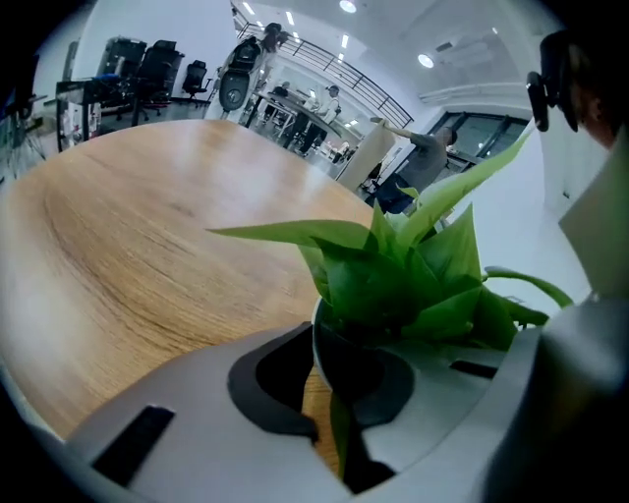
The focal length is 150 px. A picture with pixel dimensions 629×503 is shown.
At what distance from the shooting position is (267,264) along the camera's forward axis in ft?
0.624

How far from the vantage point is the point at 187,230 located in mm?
149

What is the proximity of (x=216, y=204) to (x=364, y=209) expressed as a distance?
711 millimetres

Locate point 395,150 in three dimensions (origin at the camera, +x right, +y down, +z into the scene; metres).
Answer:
(3.059, -3.740, 4.548)

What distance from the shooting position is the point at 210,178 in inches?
9.19

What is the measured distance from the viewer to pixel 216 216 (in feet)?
0.623

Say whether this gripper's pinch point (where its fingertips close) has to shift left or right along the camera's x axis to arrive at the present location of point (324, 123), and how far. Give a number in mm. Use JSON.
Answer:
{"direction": "right", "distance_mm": 87}

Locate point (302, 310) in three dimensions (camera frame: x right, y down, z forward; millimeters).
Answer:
(-15, 75, 174)

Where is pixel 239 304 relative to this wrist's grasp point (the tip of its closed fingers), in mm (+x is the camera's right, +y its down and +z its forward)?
(-85, 2, 28)

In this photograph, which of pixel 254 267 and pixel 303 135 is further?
pixel 303 135

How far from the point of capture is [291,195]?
0.373 metres

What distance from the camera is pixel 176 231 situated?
0.138 meters

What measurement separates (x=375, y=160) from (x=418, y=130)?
481.0cm

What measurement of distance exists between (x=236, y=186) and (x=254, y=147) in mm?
345

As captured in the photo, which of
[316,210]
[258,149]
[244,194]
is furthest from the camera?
[258,149]

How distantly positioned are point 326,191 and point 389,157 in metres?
5.927

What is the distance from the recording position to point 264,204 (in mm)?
276

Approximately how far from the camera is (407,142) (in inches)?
164.46

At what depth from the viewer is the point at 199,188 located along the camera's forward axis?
20.1 centimetres

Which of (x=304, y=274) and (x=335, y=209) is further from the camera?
(x=335, y=209)

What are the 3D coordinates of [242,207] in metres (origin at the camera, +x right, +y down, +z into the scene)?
(-0.122, -0.072, 0.233)

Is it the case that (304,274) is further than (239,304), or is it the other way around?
(304,274)

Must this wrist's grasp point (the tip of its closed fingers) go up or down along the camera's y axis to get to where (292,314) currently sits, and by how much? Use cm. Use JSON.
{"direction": "down", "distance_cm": 2.3}

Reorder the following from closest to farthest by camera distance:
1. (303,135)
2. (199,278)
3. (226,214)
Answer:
1. (199,278)
2. (226,214)
3. (303,135)

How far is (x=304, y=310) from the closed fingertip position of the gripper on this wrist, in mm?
72

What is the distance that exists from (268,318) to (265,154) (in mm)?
568

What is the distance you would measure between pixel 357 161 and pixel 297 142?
316.6cm
